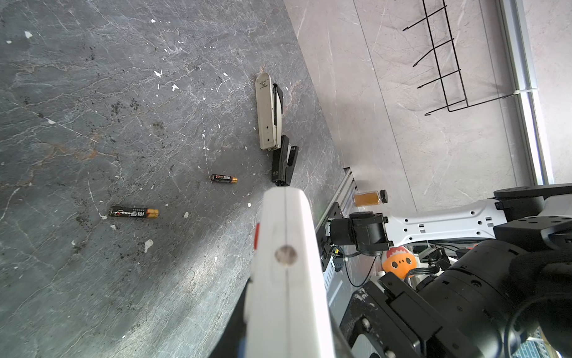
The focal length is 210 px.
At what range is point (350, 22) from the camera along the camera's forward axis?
62.2cm

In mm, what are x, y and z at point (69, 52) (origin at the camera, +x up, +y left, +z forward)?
(122, 223, 204)

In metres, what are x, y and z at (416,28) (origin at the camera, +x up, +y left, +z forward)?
(0.383, -0.355, 0.556)

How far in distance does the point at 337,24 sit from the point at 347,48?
74 mm

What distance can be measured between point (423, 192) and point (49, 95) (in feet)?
2.873

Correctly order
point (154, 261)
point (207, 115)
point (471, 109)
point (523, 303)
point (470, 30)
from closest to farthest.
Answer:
point (523, 303)
point (154, 261)
point (207, 115)
point (470, 30)
point (471, 109)

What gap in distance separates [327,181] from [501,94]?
1.579 ft

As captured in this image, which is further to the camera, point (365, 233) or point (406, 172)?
point (406, 172)

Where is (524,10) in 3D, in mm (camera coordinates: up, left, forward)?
(351, -533, 457)

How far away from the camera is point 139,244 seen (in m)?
0.227

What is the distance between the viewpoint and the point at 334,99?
0.735 metres

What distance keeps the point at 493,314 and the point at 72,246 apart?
337 millimetres

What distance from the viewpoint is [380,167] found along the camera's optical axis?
75.4 centimetres

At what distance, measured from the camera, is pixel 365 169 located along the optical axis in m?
0.783

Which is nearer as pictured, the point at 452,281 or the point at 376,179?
the point at 452,281

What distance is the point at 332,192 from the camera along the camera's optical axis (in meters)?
0.645

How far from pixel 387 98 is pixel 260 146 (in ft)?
1.564

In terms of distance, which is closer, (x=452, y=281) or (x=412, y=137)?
(x=452, y=281)

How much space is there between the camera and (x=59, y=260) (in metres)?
0.179

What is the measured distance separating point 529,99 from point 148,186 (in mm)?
804

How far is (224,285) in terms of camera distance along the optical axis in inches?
11.81

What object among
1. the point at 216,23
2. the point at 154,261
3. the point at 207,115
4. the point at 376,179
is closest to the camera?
the point at 154,261

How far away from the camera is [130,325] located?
0.211 meters
